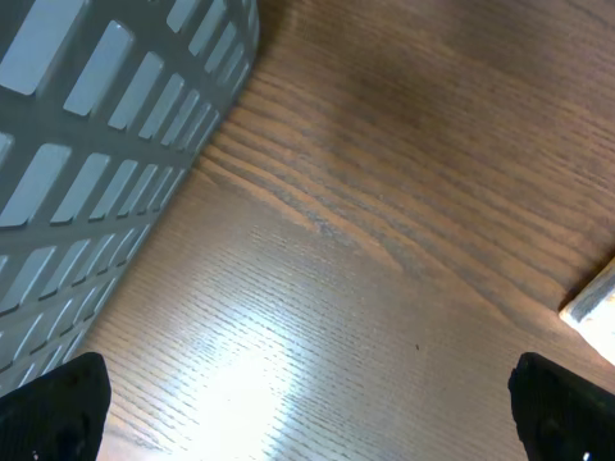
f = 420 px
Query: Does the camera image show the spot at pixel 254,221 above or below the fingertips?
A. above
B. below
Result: A. above
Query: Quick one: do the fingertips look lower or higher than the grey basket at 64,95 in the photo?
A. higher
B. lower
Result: B. lower
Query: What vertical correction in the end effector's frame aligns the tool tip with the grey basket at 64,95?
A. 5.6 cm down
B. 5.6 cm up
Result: B. 5.6 cm up
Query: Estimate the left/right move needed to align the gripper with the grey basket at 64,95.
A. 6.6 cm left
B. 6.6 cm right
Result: A. 6.6 cm left
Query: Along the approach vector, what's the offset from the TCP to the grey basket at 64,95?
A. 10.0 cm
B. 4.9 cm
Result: B. 4.9 cm
